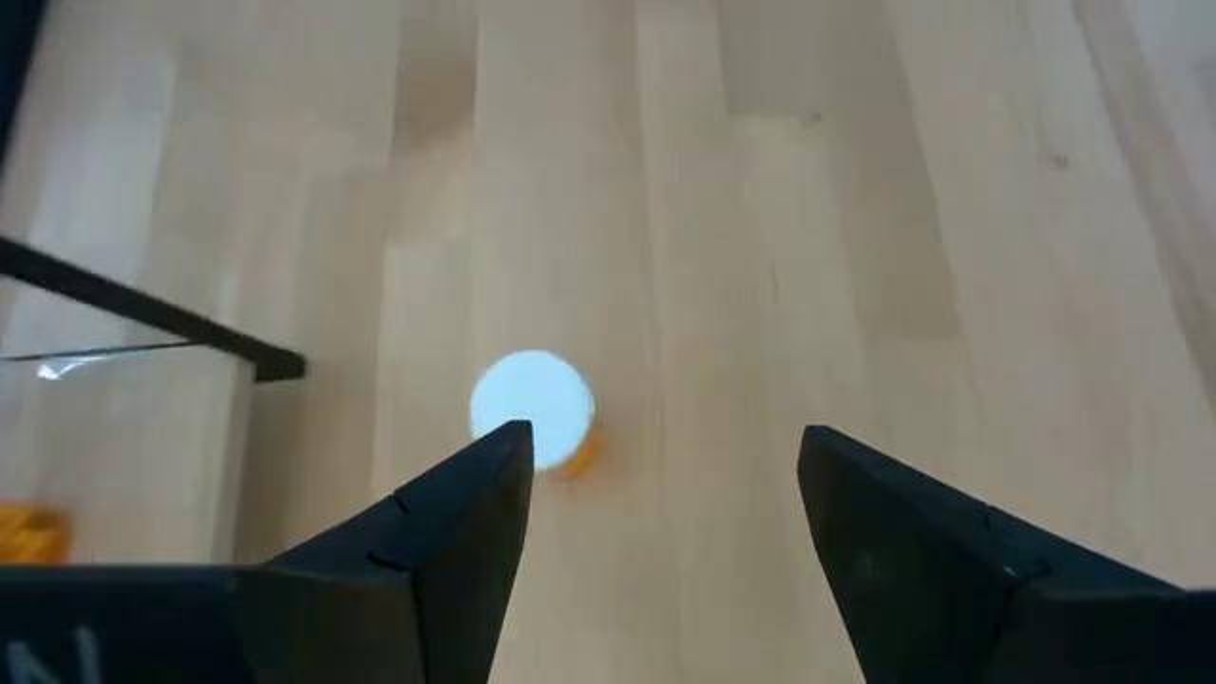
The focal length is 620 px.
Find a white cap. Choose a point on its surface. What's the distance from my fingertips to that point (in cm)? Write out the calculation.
Where the fingertips would meet: pixel (670, 455), depth: about 11.0 cm
White cap: pixel (529, 388), depth: about 22.7 cm
Ahead = object depth - fingertip depth = 22.7 - 11.0 = 11.7 cm
Right of the fingertips: about -4.1 cm
Down from the fingertips: about -0.4 cm
Straight-line distance = sqrt(ahead^2 + right^2 + down^2) = sqrt(11.7^2 + (-4.1)^2 + (-0.4)^2) = 12.4 cm
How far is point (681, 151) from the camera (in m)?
0.328
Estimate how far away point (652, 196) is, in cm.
32.2
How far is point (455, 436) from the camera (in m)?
0.295
